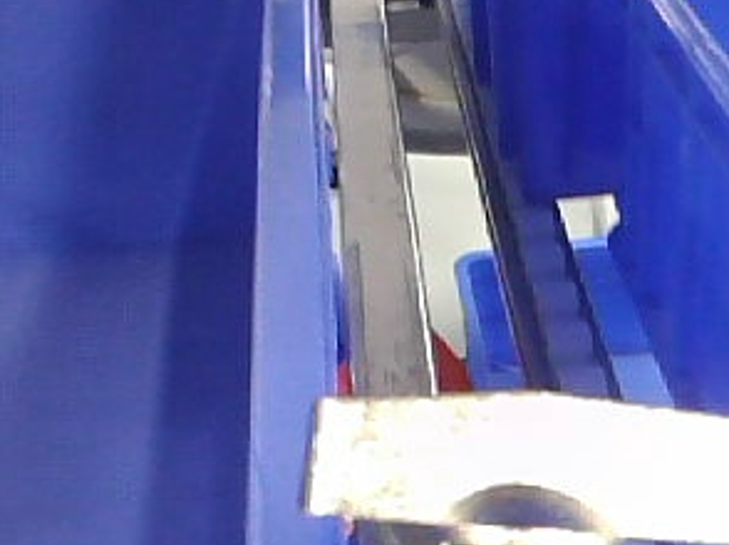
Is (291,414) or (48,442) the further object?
(48,442)

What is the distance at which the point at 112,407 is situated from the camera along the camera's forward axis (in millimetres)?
540

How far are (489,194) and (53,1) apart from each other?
229 mm

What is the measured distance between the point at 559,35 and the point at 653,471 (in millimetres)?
507

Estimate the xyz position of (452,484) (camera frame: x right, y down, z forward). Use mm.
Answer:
(8, 19, 107)

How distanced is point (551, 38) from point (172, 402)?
0.251m

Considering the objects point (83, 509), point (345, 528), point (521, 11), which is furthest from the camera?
point (521, 11)

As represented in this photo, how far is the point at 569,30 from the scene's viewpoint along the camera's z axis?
1.969 ft

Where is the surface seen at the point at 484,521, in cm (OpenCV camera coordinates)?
(1.0, 2.1, 10.1)

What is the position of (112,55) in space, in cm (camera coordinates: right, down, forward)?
(-11.5, -9.9, 58.8)

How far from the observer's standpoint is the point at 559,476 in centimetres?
10.9

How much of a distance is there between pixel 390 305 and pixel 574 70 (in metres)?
0.158

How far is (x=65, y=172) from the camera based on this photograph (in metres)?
0.620

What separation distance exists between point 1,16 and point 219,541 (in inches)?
10.49

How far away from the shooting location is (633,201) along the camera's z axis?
0.582 meters

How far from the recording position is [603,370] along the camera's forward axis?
0.531 metres

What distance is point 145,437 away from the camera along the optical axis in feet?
1.715

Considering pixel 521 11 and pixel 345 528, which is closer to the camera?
pixel 345 528

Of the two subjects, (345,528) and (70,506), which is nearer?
(345,528)

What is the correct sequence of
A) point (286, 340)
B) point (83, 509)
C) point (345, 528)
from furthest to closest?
point (83, 509)
point (286, 340)
point (345, 528)

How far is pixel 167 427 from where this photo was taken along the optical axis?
0.525 metres

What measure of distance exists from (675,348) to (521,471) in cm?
42.9

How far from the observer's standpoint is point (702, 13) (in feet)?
1.911
